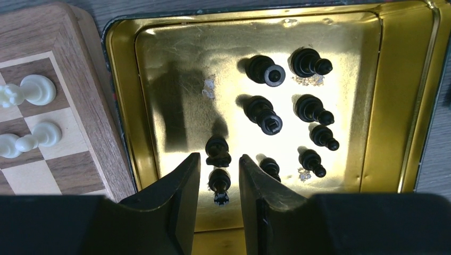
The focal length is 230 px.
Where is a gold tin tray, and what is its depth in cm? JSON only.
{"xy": [381, 40], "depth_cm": 15.7}
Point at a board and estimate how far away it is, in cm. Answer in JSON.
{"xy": [50, 49], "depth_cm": 13.0}
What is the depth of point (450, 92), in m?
0.178
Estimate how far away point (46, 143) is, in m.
0.138
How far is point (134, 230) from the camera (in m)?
0.047
